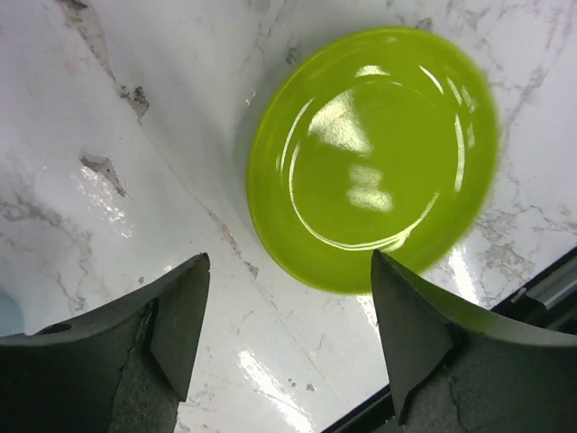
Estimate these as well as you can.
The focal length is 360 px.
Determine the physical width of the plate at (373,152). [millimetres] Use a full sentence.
The estimated width of the plate at (373,152) is 151 mm.
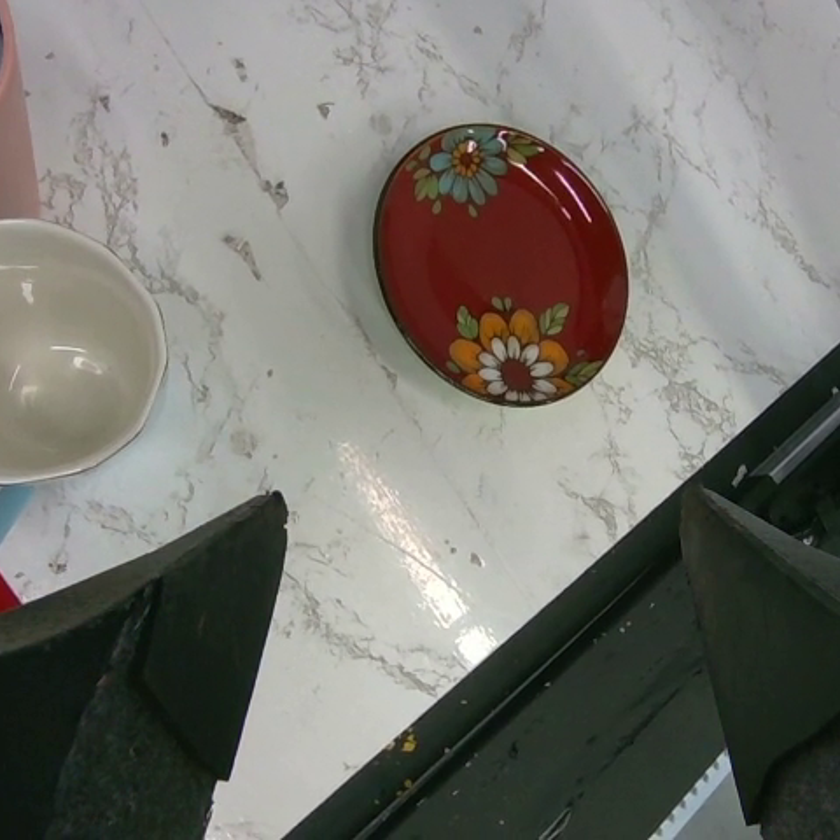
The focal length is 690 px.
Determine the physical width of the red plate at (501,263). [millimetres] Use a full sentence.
The estimated width of the red plate at (501,263) is 157 mm.
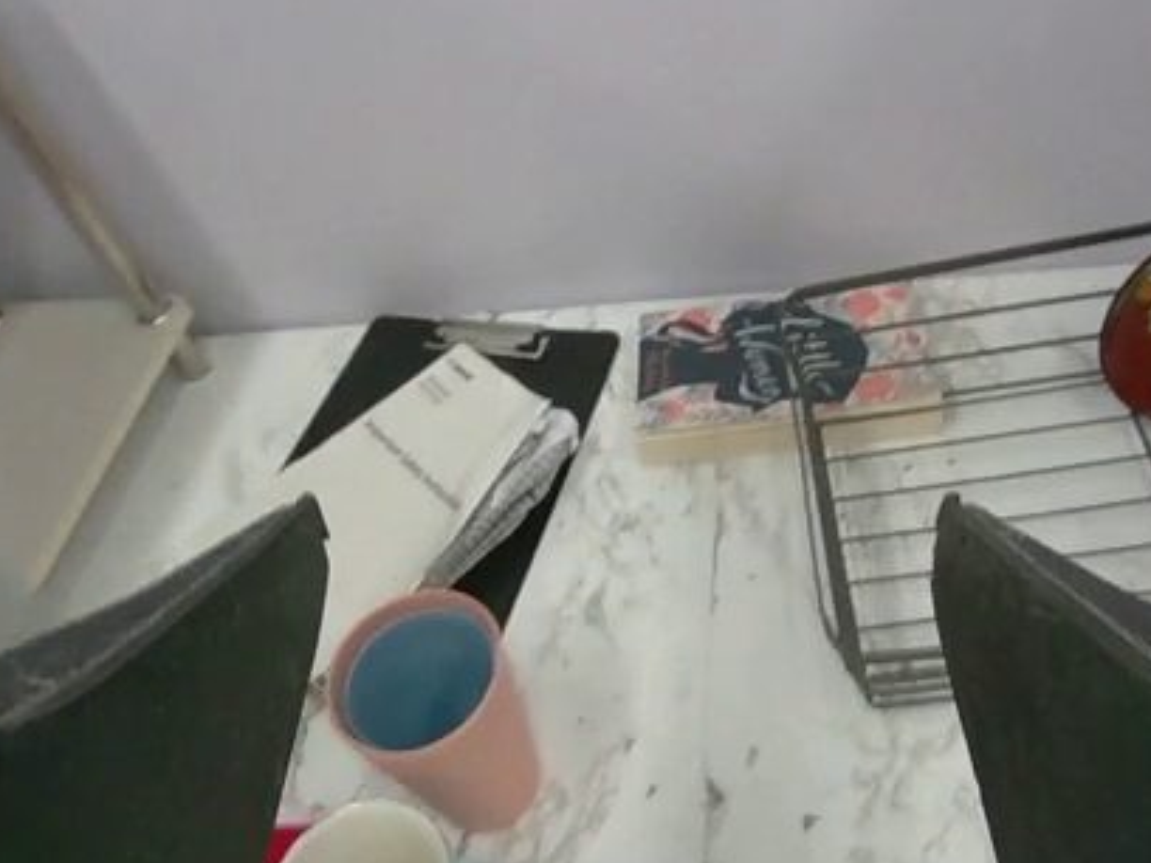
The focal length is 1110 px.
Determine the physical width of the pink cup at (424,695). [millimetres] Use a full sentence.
The estimated width of the pink cup at (424,695) is 81 mm.
